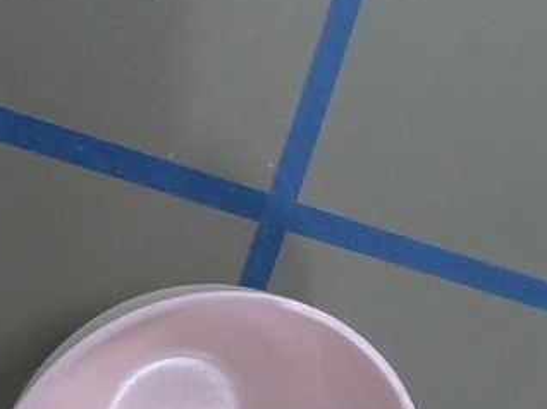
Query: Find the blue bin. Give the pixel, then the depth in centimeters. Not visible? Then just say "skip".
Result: skip
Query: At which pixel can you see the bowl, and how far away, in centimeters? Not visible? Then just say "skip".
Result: (159, 402), 24.6 cm
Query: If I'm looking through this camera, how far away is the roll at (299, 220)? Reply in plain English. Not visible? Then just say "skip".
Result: skip
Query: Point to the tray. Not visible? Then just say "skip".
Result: skip
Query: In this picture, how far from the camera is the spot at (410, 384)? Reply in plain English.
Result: The spot at (410, 384) lies at roughly 29.1 cm from the camera.
